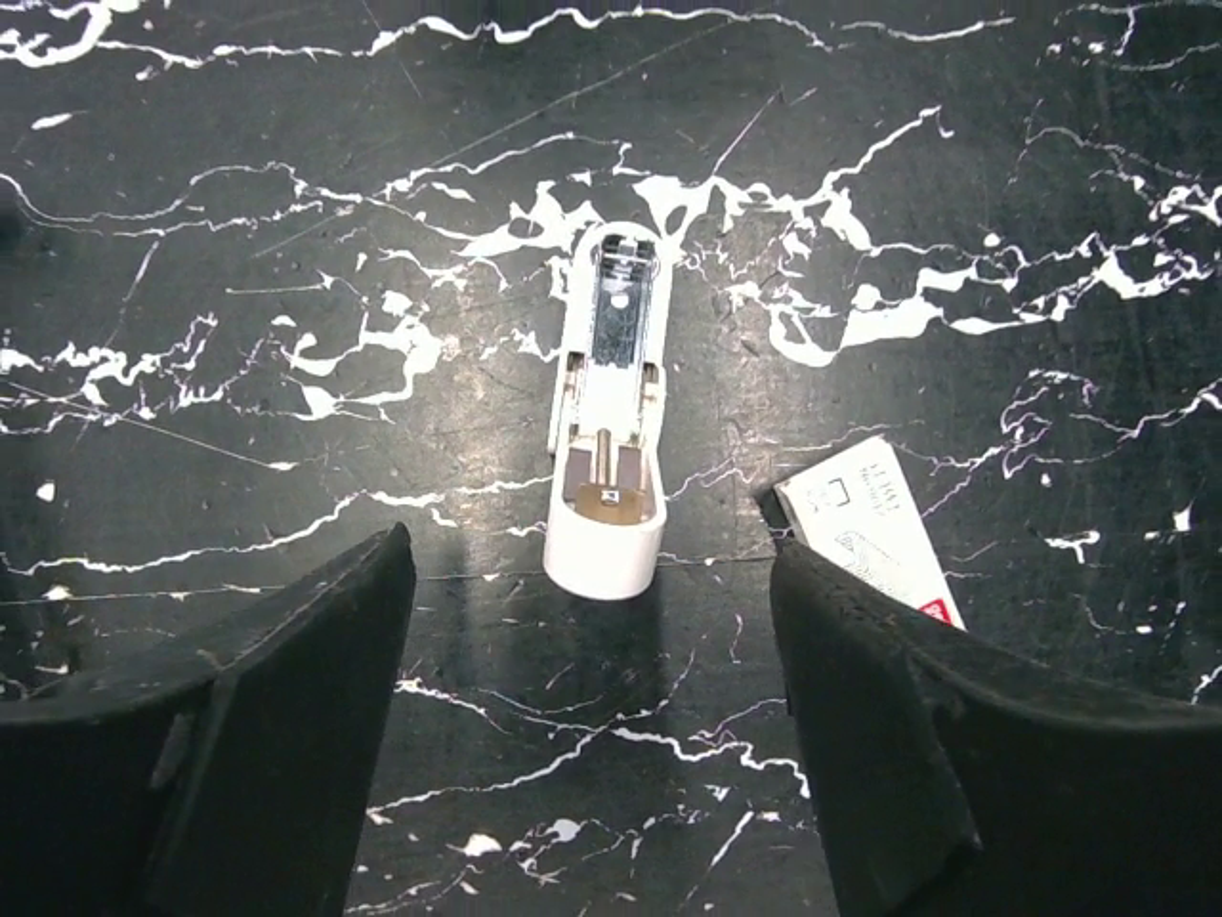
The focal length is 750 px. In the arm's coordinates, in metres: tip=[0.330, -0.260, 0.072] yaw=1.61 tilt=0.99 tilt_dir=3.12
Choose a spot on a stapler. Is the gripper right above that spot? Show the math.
Stapler: pixel (608, 402)
Spot straight below the gripper: (587, 558)
Error right in the image ≈ 0.007 m
Error up in the image ≈ 0.038 m
Image right, in the arm's axes = (cos(yaw), sin(yaw)) = (cos(1.61), sin(1.61)) = (-0.039, 0.999)
Image up, in the arm's axes = (-sin(yaw), cos(yaw)) = (-0.999, -0.039)
Move = error right × image right + error up × image up = 0.007 × (-0.039, 0.999) + 0.038 × (-0.999, -0.039) = (-0.038, 0.006) m
Target = tip + move = (0.330, -0.260) + (-0.038, 0.006) = (0.292, -0.254) m
Length of the move = √((-0.038)² + 0.006²) = 0.038 m
Lined up (within 0.02 m)? 0.038 ≥ 0.02, so no
